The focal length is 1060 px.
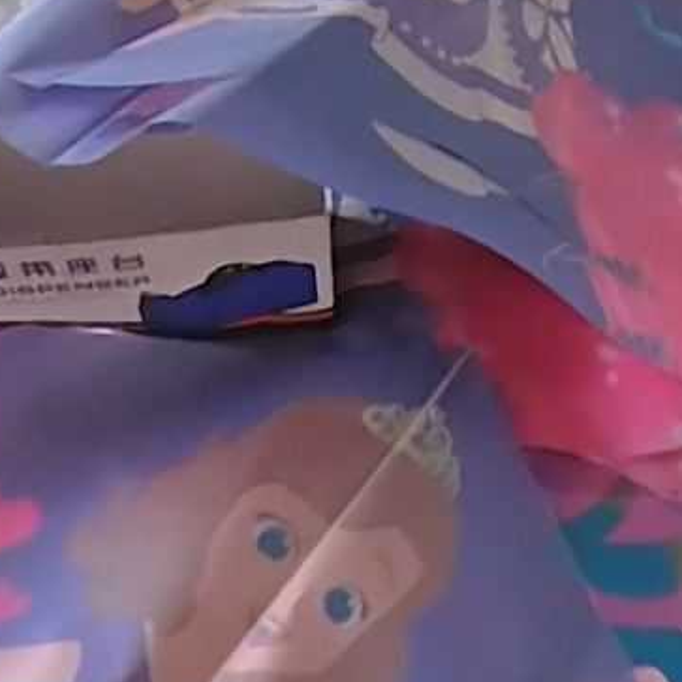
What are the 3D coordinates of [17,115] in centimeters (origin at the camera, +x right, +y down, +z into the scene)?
(-14.1, -9.8, 45.5)

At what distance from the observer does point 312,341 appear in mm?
543

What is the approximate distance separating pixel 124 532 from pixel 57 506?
0.137 ft

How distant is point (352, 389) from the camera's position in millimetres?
523

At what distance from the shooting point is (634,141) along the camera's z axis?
0.56 meters

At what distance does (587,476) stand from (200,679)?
19.4 cm

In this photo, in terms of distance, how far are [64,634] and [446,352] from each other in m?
0.21

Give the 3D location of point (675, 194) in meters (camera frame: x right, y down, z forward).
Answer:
(0.172, -0.076, 0.543)

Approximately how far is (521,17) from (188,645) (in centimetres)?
34.7

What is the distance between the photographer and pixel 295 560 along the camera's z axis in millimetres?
476

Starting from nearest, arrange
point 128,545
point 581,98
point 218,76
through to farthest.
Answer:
point 218,76 < point 128,545 < point 581,98

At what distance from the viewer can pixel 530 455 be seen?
51.4 centimetres

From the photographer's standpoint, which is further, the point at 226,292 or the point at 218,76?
the point at 226,292

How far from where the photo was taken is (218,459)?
50.3cm

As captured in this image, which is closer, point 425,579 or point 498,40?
point 425,579

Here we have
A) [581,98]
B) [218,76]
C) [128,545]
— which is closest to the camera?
[218,76]

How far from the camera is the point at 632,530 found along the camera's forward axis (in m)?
0.49

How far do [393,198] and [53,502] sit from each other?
21.5cm

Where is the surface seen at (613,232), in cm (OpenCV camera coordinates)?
(13.1, -5.3, 50.8)

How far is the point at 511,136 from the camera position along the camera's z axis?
505 millimetres

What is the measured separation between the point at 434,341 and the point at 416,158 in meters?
0.11

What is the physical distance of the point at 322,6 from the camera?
0.48 meters

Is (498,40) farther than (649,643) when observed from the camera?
Yes
